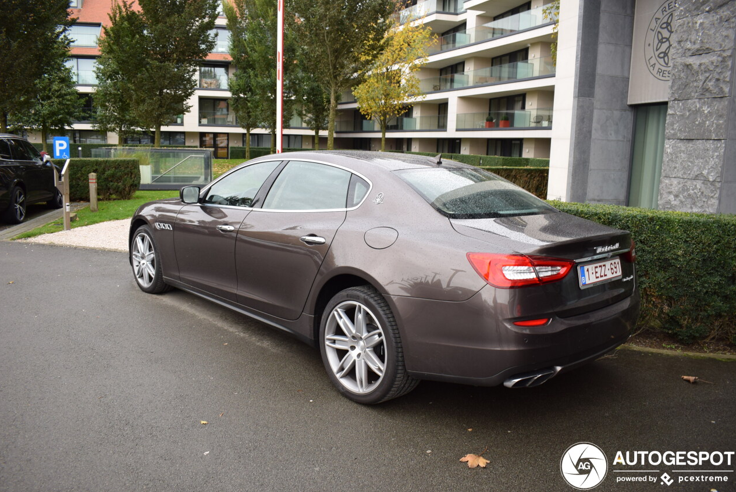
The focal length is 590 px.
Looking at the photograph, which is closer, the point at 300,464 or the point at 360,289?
the point at 300,464

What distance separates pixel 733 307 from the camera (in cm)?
488

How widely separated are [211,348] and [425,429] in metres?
2.13

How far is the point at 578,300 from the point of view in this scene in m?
3.39

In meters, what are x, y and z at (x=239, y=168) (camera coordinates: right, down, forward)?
(-1.15, -0.69, 5.33)

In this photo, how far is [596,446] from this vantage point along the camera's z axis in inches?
132

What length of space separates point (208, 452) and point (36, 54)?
686 inches

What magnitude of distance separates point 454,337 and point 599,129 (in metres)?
8.74

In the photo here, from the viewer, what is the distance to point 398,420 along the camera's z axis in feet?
12.1

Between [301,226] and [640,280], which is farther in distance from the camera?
[640,280]

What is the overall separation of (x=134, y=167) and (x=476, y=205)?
14226mm

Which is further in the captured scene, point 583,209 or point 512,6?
point 512,6

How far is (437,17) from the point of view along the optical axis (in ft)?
151

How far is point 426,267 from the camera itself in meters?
3.40

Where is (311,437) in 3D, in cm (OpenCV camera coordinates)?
(-33, 111, 343)

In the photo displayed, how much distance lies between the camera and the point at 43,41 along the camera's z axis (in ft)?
55.6

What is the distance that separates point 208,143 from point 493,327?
56.7 meters

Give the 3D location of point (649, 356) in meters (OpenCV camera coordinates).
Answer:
(2.31, 0.91, 4.89)

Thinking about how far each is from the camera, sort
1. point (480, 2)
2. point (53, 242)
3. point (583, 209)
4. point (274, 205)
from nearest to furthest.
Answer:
point (274, 205) → point (583, 209) → point (53, 242) → point (480, 2)

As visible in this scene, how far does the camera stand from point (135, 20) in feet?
78.6

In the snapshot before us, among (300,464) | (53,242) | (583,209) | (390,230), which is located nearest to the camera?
(300,464)

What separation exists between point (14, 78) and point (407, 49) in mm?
25223

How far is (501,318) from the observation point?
124 inches
